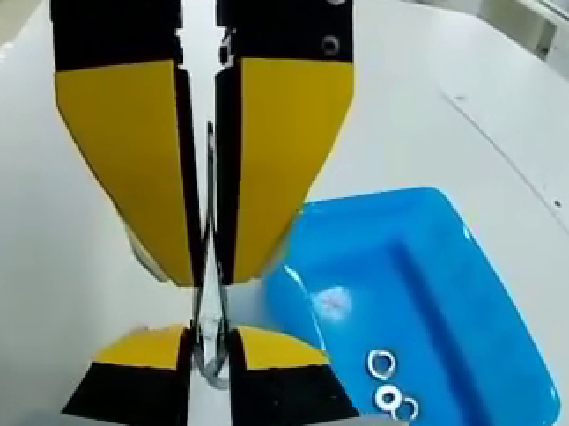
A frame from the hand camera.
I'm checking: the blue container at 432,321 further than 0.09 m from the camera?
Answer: yes
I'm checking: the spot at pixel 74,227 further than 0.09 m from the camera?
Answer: yes
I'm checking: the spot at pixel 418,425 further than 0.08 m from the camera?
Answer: yes
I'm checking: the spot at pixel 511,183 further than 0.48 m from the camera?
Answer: no
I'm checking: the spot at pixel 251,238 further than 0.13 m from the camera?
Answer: no
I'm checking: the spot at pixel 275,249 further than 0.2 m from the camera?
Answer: no
